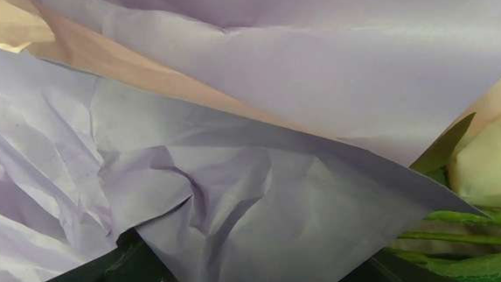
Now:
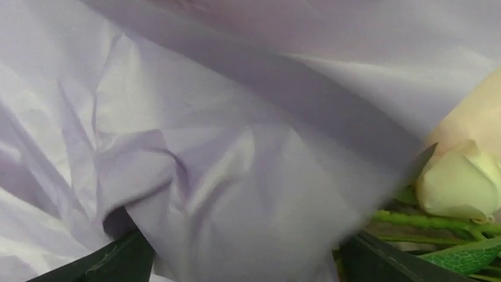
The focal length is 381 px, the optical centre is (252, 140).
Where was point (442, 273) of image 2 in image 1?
on the gripper
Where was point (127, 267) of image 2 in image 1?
on the gripper
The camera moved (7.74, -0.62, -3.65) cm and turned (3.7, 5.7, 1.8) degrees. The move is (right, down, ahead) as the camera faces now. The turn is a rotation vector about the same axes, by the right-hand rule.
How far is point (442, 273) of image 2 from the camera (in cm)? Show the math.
Same point in image 1: it moves with the camera, so can't triangulate
Estimated depth ≈ 8.8 cm
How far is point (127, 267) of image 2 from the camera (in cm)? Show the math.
Same point in image 1: it moves with the camera, so can't triangulate
Estimated depth ≈ 11.3 cm
